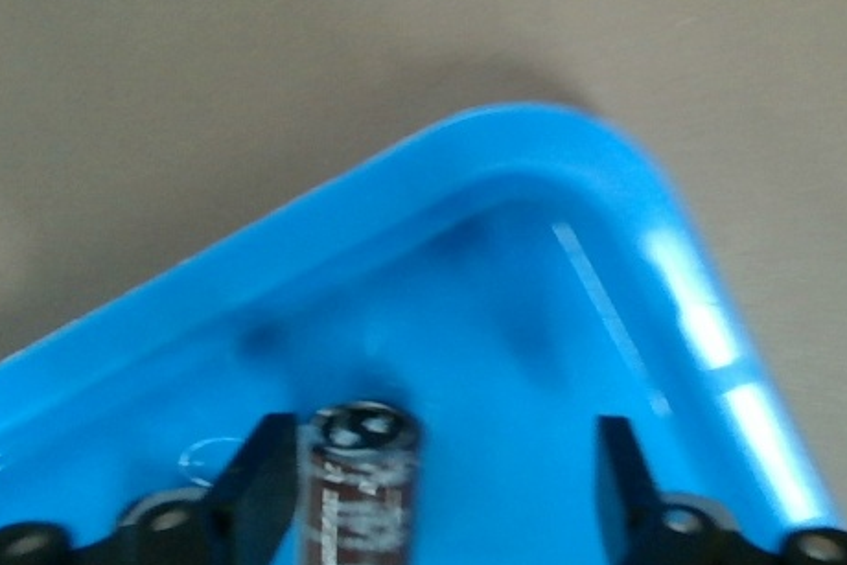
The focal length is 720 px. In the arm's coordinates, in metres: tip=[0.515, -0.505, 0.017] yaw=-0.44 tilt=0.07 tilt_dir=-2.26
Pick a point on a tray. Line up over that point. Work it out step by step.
Tray: at (503, 146)
Spot straight below the gripper: (448, 448)
Error right in the picture ~ 0.014 m
Error up in the picture ~ 0.076 m
Picture right, in the arm's axes = (cos(yaw), sin(yaw)) = (cos(-0.44), sin(-0.44)) = (0.905, -0.426)
Picture up, in the arm's axes = (-sin(yaw), cos(yaw)) = (0.426, 0.905)
Move = error right * picture right + error up * picture up = 0.014 * (0.905, -0.426) + 0.076 * (0.426, 0.905) = (0.045, 0.063) m
New position = tip + move = (0.515, -0.505) + (0.045, 0.063) = (0.560, -0.442) m
Distance to move = sqrt(0.045**2 + 0.063**2) = 0.077 m
Lined up before the move (within 0.02 m)? 0.077 >= 0.02, so no
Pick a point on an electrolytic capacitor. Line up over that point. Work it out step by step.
Electrolytic capacitor: at (358, 514)
Spot straight below the gripper: (448, 448)
Error right in the picture ~ -0.018 m
Error up in the picture ~ -0.002 m
Picture right, in the arm's axes = (cos(yaw), sin(yaw)) = (cos(-0.44), sin(-0.44)) = (0.905, -0.426)
Picture up, in the arm's axes = (-sin(yaw), cos(yaw)) = (0.426, 0.905)
Move = error right * picture right + error up * picture up = -0.018 * (0.905, -0.426) + (-0.002) * (0.426, 0.905) = (-0.017, 0.006) m
New position = tip + move = (0.515, -0.505) + (-0.017, 0.006) = (0.498, -0.499) m
Distance to move = sqrt((-0.017)**2 + 0.006**2) = 0.018 m
Lined up before the move (within 0.02 m)? 0.018 < 0.02, so yes
